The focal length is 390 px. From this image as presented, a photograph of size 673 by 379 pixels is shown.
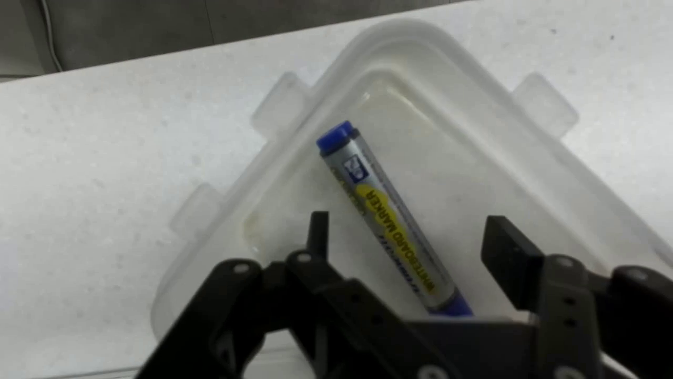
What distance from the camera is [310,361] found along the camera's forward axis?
112mm

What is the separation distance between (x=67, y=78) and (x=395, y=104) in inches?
5.76

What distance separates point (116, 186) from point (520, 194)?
0.628ft

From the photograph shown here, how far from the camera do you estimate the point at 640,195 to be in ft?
0.586

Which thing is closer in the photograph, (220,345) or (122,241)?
(220,345)

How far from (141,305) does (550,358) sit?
0.195 metres

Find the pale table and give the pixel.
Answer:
[94,158]

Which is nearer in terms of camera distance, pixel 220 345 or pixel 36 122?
pixel 220 345

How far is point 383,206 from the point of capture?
0.160 meters

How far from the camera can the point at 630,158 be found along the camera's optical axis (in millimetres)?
174

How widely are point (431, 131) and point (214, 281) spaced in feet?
0.372

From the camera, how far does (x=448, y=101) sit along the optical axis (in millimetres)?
169

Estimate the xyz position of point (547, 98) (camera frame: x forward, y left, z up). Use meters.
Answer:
(0.168, -0.091, 0.041)

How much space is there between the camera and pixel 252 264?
0.117 metres

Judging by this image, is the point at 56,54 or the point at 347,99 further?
the point at 56,54

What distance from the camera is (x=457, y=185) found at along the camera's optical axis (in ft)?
0.590

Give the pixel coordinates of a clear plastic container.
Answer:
[463,120]

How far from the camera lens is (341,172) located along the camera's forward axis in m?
0.157

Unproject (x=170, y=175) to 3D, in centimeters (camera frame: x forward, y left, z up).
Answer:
(18.3, 7.9, 0.8)

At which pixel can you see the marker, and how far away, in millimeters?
[391,220], 161 millimeters
